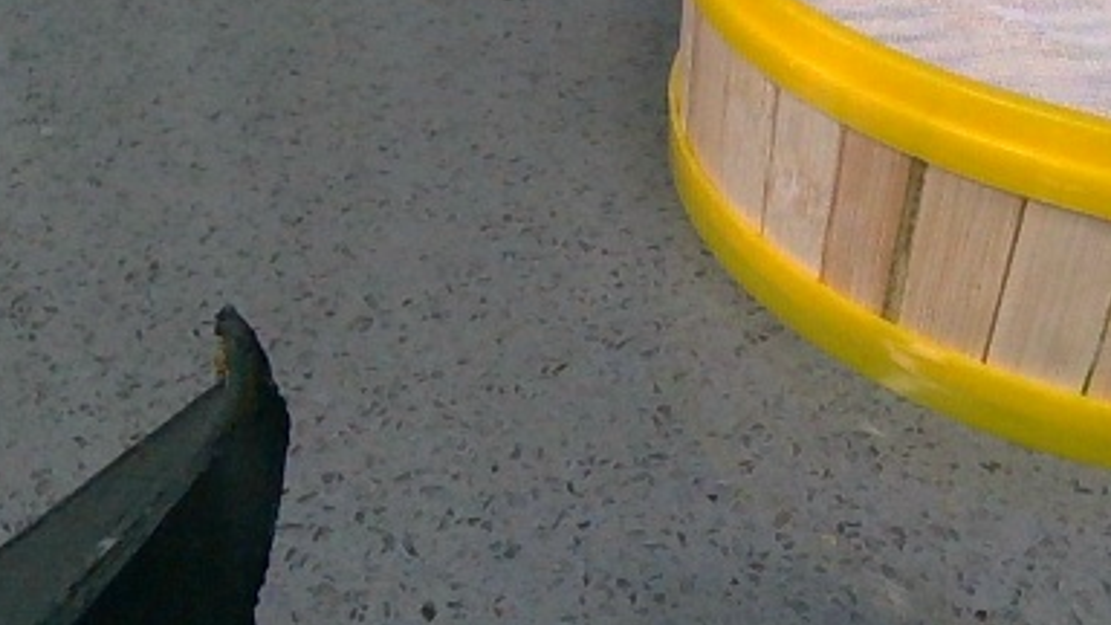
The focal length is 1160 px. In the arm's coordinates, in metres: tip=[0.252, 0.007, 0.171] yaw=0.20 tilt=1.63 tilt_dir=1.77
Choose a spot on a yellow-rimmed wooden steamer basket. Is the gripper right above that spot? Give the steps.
Yellow-rimmed wooden steamer basket: pixel (1069, 276)
Spot straight below the gripper: below the picture
Gap right in the picture ≈ 0.063 m
Gap up in the picture ≈ 0.083 m
Picture right, in the arm's axes = (cos(yaw), sin(yaw)) = (cos(0.20), sin(0.20)) = (0.980, 0.199)
Picture up, in the arm's axes = (-sin(yaw), cos(yaw)) = (-0.199, 0.980)
Move = gap right × picture right + gap up × picture up = 0.063 × (0.980, 0.199) + 0.083 × (-0.199, 0.980) = (0.045, 0.094) m
Goal = tip + move = (0.252, 0.007) + (0.045, 0.094) = (0.297, 0.101) m
Distance to move = √(0.045² + 0.094²) = 0.104 m
Lined up (within 0.02 m)? 0.104 ≥ 0.02, so no
